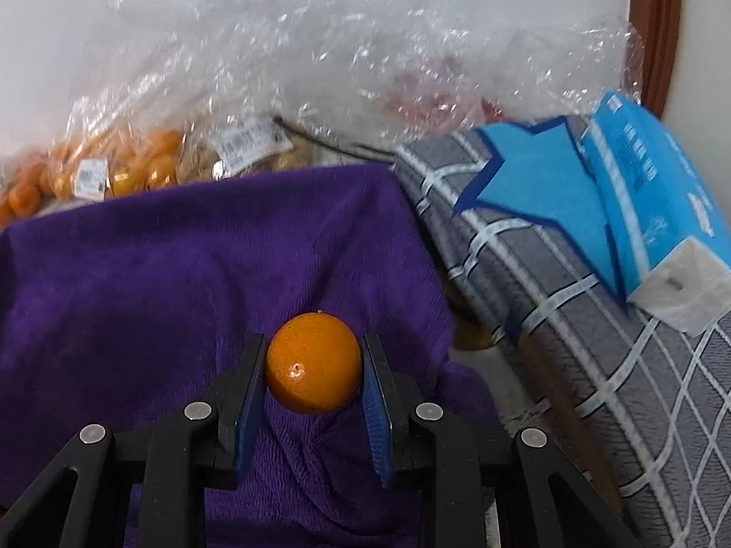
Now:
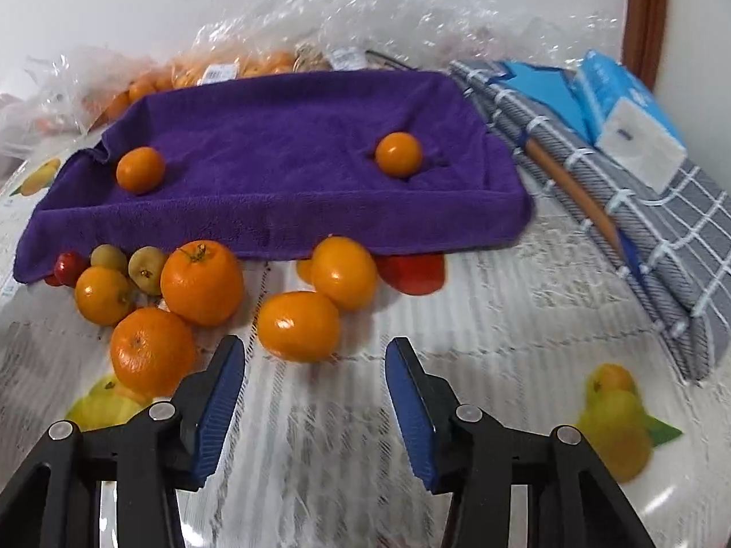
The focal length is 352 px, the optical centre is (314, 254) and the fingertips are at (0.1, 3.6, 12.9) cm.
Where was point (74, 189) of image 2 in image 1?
out of view
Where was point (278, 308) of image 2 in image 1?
out of view
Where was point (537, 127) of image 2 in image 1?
[543, 327]
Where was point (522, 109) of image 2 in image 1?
[519, 280]
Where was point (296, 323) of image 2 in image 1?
out of view
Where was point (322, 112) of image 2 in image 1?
[200, 254]
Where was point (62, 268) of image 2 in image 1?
out of view
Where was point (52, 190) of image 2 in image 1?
out of view
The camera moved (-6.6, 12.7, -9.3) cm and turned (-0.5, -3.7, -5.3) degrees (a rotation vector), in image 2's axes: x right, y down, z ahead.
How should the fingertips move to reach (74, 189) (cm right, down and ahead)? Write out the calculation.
In image 1: out of view, so can't triangulate
Depth ≈ 23.4 cm
Right of the camera ≈ -19.5 cm
Down from the camera ≈ -5.3 cm
Offset = (right, down, depth) - fingertips = (-19.5, -5.3, 23.4) - (0.1, 3.6, 12.9) = (-19.6, -8.9, 10.5) cm
If I closed now, would that point be between the fingertips? no
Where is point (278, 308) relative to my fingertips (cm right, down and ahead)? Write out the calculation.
In image 1: out of view, so can't triangulate
Depth ≈ 14.8 cm
Right of the camera = (x - centre x) * depth / focal length = (278 - 314) * 14.8 / 352 = -1.5 cm
Down from the camera = (y - centre y) * depth / focal length = (308 - 254) * 14.8 / 352 = 2.3 cm
Offset = (right, down, depth) - fingertips = (-1.5, 2.3, 14.8) - (0.1, 3.6, 12.9) = (-1.6, -1.3, 1.9) cm
If I closed now, would that point be between the fingertips? no
